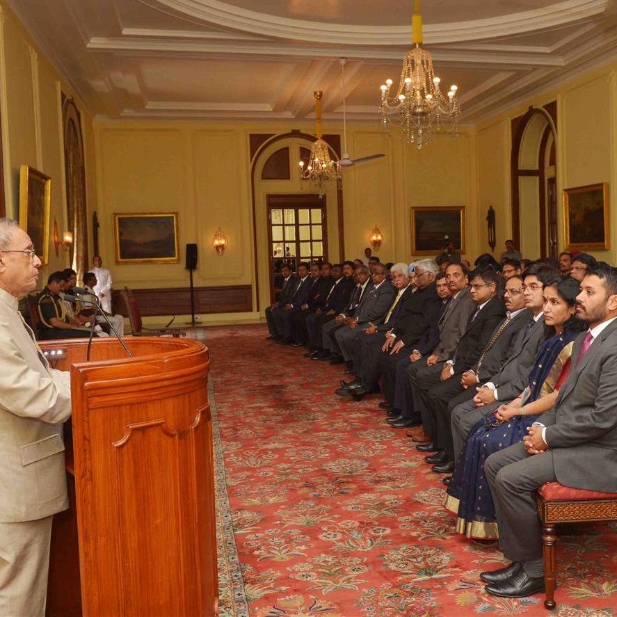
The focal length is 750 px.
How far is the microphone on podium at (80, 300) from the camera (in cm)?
257.4
